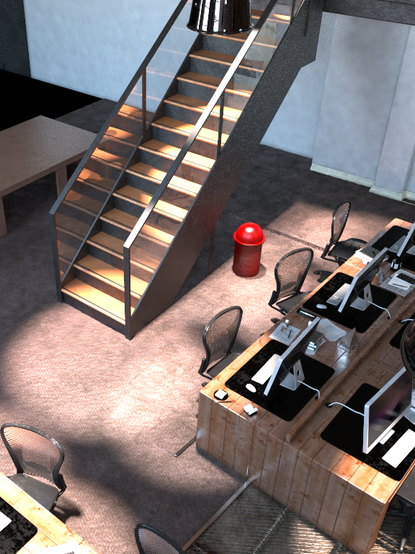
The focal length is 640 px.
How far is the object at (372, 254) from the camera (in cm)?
745.0
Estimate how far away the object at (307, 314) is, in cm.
661.0
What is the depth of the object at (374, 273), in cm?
714.9
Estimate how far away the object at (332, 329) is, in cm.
641.8
